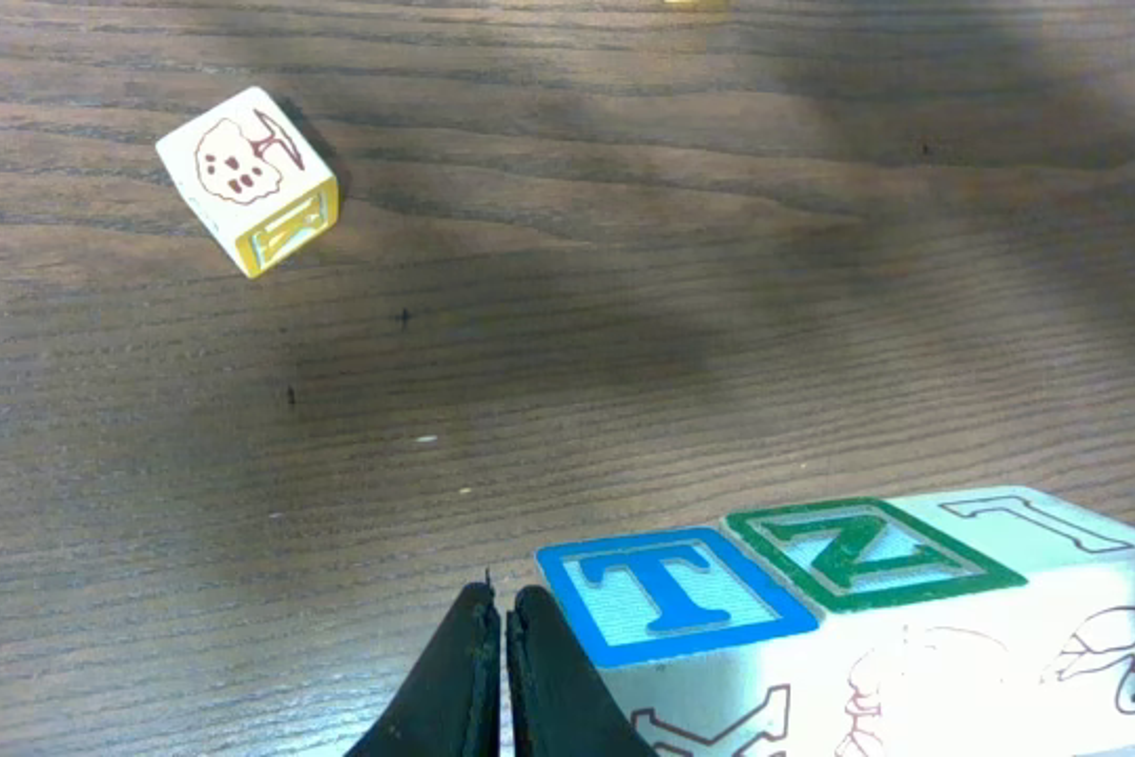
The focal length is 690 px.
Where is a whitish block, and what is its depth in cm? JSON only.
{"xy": [255, 179], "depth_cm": 16.3}
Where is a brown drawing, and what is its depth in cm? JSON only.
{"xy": [1123, 638], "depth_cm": 9.4}
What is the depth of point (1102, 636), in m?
0.093
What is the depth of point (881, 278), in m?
0.232
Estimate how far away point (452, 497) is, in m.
0.187
